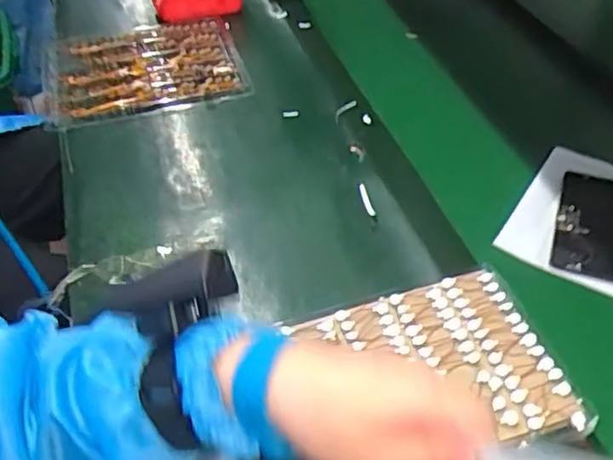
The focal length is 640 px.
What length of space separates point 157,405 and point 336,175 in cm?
45.8

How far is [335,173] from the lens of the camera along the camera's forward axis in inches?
30.07

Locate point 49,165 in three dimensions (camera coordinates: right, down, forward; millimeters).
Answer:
(-411, -103, 1031)

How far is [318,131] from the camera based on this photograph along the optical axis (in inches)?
32.07

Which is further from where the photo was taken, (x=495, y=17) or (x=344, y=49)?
(x=344, y=49)

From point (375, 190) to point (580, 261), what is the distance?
22.6 centimetres

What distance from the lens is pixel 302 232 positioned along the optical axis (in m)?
0.722

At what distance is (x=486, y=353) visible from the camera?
52.8 cm

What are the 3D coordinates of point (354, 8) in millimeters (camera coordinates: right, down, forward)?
(93, -427, 1240)

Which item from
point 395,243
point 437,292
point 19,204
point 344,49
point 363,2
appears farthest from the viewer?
point 344,49

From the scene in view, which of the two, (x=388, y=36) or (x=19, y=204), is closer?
(x=19, y=204)

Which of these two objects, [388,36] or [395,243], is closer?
[395,243]

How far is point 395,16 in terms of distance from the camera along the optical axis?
1.233 meters

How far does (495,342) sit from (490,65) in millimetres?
958

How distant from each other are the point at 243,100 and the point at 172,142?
13.3cm

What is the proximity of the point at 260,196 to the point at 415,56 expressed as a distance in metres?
0.710

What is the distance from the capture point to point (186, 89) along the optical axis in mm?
879

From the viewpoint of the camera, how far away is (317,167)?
75.9 cm

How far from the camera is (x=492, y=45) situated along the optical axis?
1310 mm

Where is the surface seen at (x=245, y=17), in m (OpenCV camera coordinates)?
(-0.098, -0.341, 1.034)

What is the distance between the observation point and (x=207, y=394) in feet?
1.045

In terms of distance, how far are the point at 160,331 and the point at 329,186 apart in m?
0.414

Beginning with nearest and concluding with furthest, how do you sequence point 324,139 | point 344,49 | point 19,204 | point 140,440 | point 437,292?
point 140,440 → point 437,292 → point 324,139 → point 19,204 → point 344,49
